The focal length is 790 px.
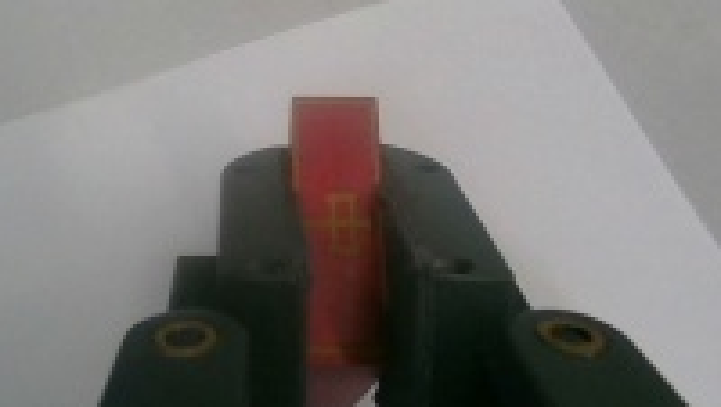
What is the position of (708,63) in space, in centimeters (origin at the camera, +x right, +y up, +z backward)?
(6.5, 2.7, -15.7)

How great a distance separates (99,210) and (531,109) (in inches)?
3.16

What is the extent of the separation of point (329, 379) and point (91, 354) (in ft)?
0.164

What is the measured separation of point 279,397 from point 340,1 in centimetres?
9.5

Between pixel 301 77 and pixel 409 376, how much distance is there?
0.257 ft

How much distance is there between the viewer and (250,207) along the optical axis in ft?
0.300

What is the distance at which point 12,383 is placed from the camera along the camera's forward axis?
0.120 meters

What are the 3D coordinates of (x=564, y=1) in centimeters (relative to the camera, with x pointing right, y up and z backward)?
(3.9, 4.0, -15.9)

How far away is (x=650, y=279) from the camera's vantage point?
0.138 meters

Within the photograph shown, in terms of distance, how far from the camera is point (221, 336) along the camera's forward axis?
0.234ft

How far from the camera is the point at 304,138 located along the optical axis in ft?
0.335

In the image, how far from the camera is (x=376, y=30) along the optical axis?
151 millimetres

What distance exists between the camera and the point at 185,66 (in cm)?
14.4

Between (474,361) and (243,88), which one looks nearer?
(474,361)

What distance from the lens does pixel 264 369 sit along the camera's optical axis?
7.9 centimetres

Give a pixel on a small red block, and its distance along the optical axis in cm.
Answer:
[333,232], 9.4 cm

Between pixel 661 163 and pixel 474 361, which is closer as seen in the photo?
pixel 474 361

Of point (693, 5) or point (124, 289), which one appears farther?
point (693, 5)
